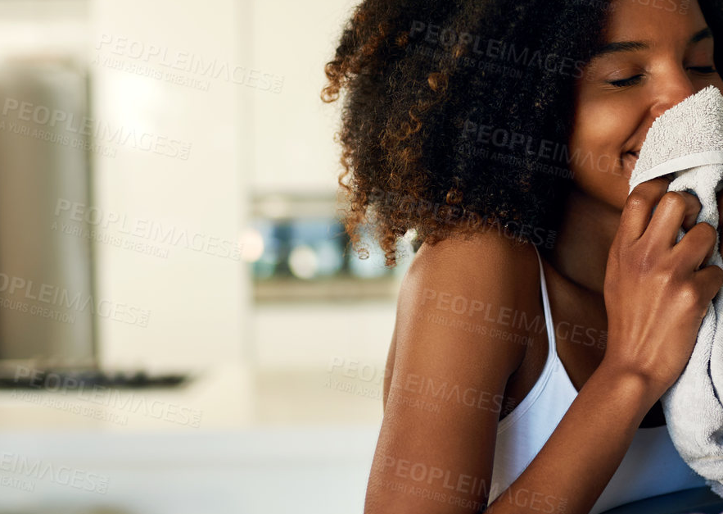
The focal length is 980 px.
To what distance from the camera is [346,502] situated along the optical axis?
7.58 ft

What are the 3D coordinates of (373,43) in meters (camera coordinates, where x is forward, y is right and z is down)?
(1.02, 0.01, -0.22)

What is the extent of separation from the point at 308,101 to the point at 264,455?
2.42 metres

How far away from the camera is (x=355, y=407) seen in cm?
229

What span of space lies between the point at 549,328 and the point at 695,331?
15cm

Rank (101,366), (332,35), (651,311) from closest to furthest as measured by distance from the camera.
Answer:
1. (651,311)
2. (101,366)
3. (332,35)

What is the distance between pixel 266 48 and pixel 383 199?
3.36 m

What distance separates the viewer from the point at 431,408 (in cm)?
73

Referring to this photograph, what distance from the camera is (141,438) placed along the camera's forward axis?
2.11 metres

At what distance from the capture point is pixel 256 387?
270 cm

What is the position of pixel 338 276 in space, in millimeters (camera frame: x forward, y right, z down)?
(4274, -96, 85)

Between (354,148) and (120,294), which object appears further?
(120,294)

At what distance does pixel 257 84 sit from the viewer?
426cm

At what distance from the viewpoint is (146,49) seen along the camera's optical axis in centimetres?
431

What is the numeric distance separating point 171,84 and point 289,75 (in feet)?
1.71

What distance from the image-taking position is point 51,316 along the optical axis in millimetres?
4939

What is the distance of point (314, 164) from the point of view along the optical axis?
4.27m

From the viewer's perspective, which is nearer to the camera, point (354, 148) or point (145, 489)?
point (354, 148)

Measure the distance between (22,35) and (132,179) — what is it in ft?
4.07

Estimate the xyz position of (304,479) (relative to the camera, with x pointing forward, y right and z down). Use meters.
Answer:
(2.32, -0.13, 0.52)

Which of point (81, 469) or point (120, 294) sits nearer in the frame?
point (81, 469)

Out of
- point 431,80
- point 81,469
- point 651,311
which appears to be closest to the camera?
point 651,311

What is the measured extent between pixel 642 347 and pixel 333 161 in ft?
11.7
